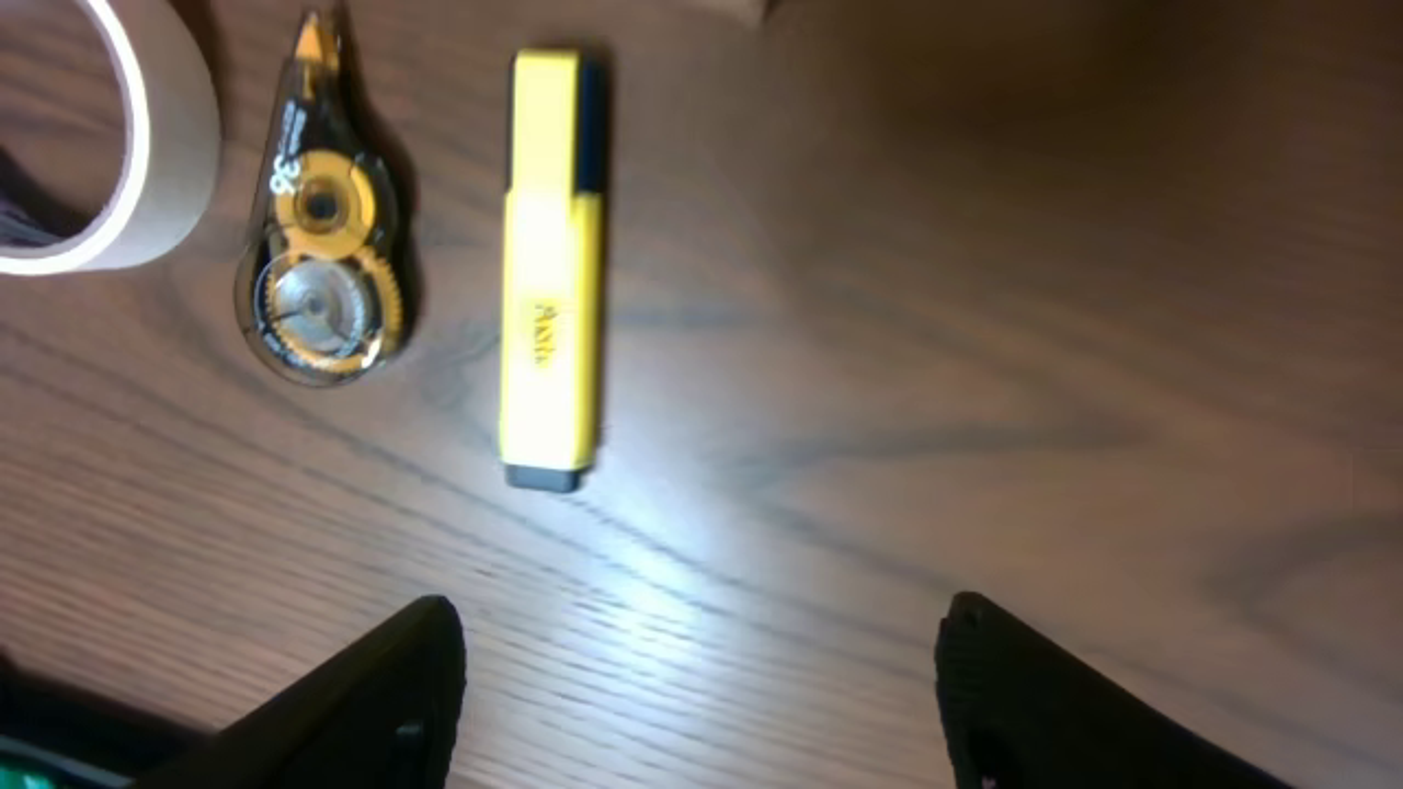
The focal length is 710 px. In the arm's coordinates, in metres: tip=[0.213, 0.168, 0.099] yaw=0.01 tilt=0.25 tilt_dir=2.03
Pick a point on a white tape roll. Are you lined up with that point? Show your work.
White tape roll: at (147, 218)
Going straight down, the gripper lands at: (740, 434)
Gap right in the picture ≈ -0.162 m
Gap up in the picture ≈ 0.060 m
Picture right, in the arm's axes = (cos(yaw), sin(yaw)) = (cos(0.01), sin(0.01)) = (1.000, 0.010)
Picture up, in the arm's axes = (-sin(yaw), cos(yaw)) = (-0.010, 1.000)
Move = gap right × picture right + gap up × picture up = -0.162 × (1.000, 0.010) + 0.060 × (-0.010, 1.000) = (-0.163, 0.058) m
Target = tip + move = (0.213, 0.168) + (-0.163, 0.058) = (0.050, 0.226) m
Length of the move = √((-0.163)² + 0.058²) = 0.173 m
Lined up (within 0.02 m)? 0.173 ≥ 0.02, so no
